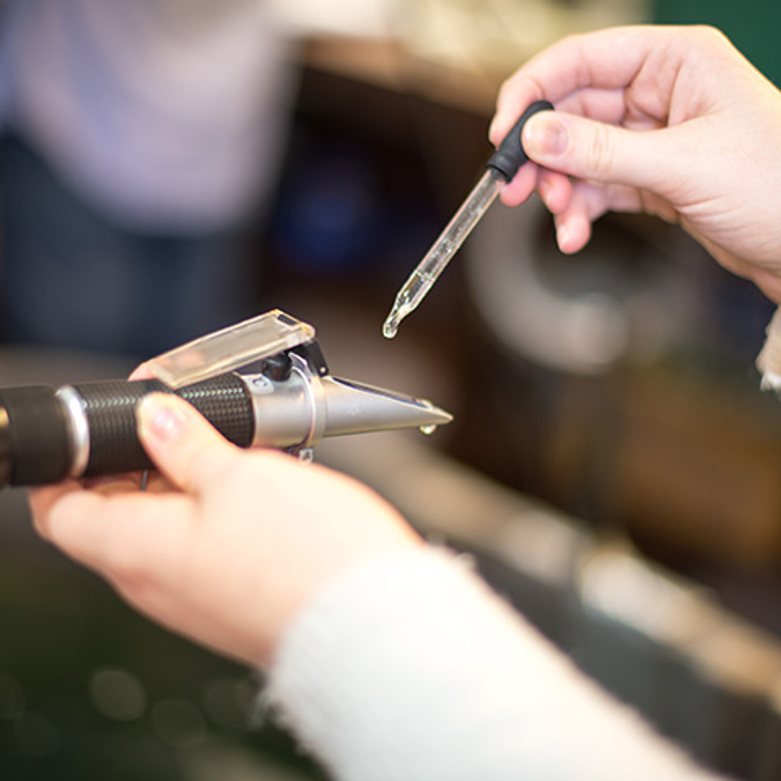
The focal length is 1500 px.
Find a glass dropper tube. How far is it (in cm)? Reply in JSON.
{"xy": [443, 249], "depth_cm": 48.4}
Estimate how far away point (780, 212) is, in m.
0.500
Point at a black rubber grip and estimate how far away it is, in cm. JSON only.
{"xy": [122, 427], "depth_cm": 41.2}
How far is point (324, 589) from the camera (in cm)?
37.7
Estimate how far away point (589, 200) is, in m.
0.555
